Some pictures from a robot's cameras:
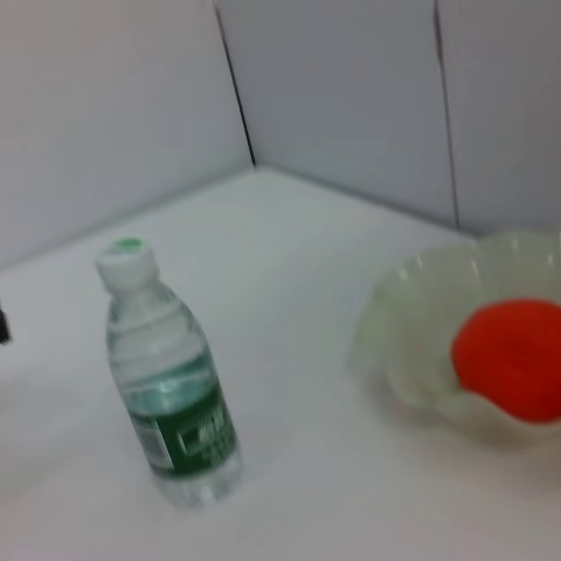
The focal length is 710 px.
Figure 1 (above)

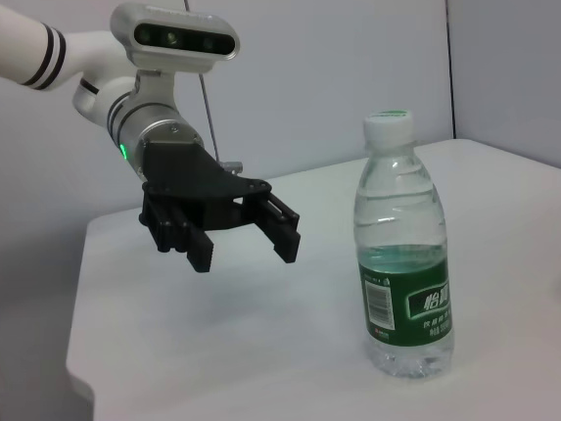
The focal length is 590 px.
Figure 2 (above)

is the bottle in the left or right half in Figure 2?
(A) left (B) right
B
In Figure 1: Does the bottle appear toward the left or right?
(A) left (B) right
A
